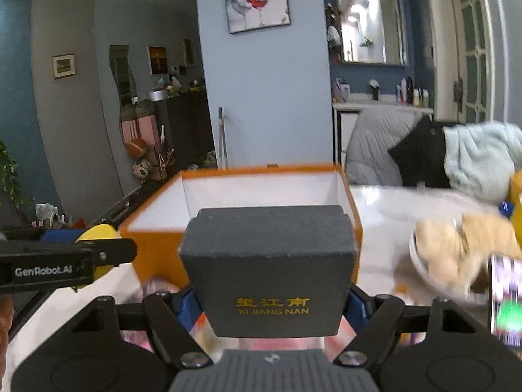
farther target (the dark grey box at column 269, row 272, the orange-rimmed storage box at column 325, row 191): orange-rimmed storage box
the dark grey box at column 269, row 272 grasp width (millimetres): 61
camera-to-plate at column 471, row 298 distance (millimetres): 240
